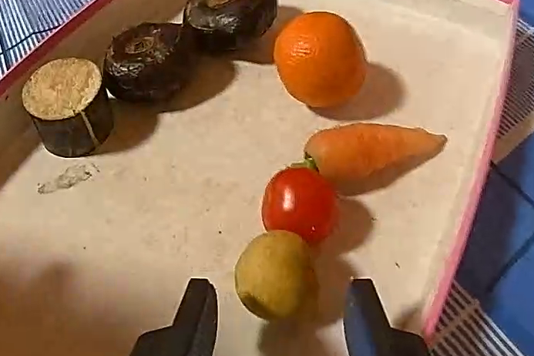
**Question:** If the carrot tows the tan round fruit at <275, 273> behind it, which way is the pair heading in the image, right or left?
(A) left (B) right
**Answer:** B

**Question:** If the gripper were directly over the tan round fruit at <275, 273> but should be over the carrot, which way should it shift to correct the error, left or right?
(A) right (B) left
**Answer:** A

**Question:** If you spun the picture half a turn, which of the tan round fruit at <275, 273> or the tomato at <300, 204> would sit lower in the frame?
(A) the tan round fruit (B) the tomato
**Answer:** B

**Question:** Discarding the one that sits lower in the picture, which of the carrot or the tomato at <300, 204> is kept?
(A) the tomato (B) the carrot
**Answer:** B

